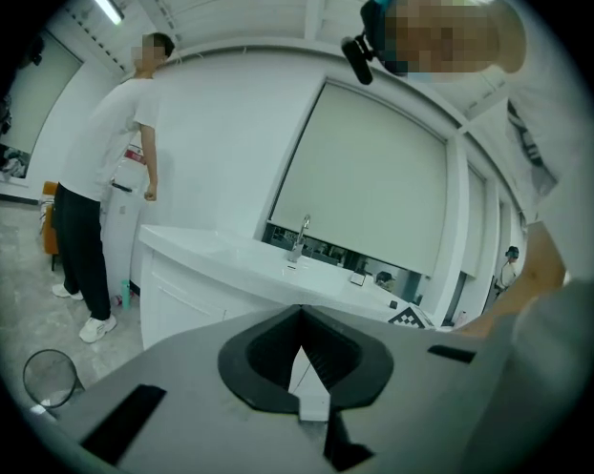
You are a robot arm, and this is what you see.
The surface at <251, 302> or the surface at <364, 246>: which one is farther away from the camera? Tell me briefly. The surface at <364, 246> sits farther back.
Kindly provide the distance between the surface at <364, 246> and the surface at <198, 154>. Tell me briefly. About 1.374 m, straight-line.
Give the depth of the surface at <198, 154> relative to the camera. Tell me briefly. The surface at <198, 154> sits about 0.812 m away.
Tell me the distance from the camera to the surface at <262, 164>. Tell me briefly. 0.829 m from the camera.
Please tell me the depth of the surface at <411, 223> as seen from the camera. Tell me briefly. Roughly 1.035 m from the viewpoint.
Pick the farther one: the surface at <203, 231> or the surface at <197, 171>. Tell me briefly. The surface at <197, 171> is further.
